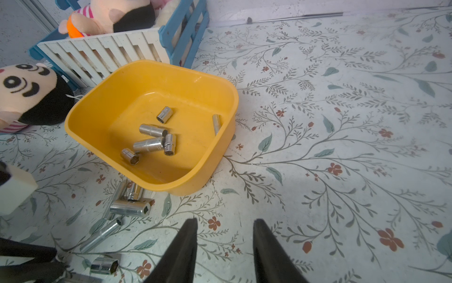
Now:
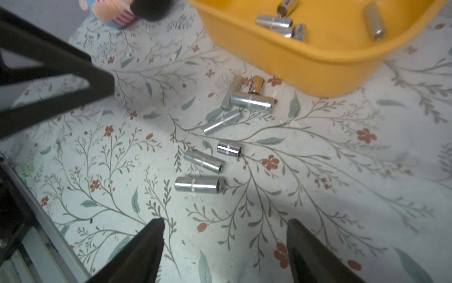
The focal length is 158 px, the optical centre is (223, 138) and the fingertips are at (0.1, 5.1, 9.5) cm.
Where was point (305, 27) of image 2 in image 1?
[174, 135]
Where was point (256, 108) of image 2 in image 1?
[132, 214]
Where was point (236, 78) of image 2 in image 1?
[122, 183]
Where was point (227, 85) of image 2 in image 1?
[114, 190]
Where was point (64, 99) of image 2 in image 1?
out of view
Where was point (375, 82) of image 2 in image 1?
[220, 174]
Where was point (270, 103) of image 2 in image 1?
[143, 207]
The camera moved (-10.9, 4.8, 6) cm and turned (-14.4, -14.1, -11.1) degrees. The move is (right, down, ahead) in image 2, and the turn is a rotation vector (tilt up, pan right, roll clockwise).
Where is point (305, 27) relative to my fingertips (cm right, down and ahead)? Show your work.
In image 1: (174, 135)
Lens distortion: small
With the camera's turn undone = (174, 135) rotated by (14.4, 14.1, 11.1) degrees = (218, 90)
Shift in x = 218 − 305 = -87 px
Pixels from centre = 218 − 223 = -5 px
Depth = (focal length × move right − pixels from centre × move ahead) ÷ shift = (158 × (-10.9) − (-5) × 6) ÷ (-87) = (-1722.2 − (-30)) ÷ (-87) = -1692.2 ÷ (-87) = 19.5 cm
Right of the camera ≈ 10.1 cm
Down from the camera ≈ -12.8 cm
From the fingertips = (right, down, depth) − fingertips = (10.1, -12.8, 19.5) − (0.1, 5.1, 9.5) = (10.0, -17.9, 10.0) cm
Between the fingers? no
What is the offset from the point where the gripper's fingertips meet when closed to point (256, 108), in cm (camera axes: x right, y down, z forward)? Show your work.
In image 1: (132, 214)
Lens distortion: small
With the camera's turn undone = (132, 214) rotated by (14.4, 14.1, 11.1) degrees = (175, 153)
Shift in x = 175 − 256 = -81 px
Pixels from centre = 175 − 223 = -48 px
Depth = (focal length × move right − pixels from centre × move ahead) ÷ shift = (158 × (-10.9) − (-48) × 6) ÷ (-81) = (-1722.2 − (-288)) ÷ (-81) = -1434.2 ÷ (-81) = 17.7 cm
Right of the camera ≈ 3.7 cm
Down from the camera ≈ -3.2 cm
From the fingertips = (right, down, depth) − fingertips = (3.7, -3.2, 17.7) − (0.1, 5.1, 9.5) = (3.6, -8.3, 8.2) cm
Between the fingers? no
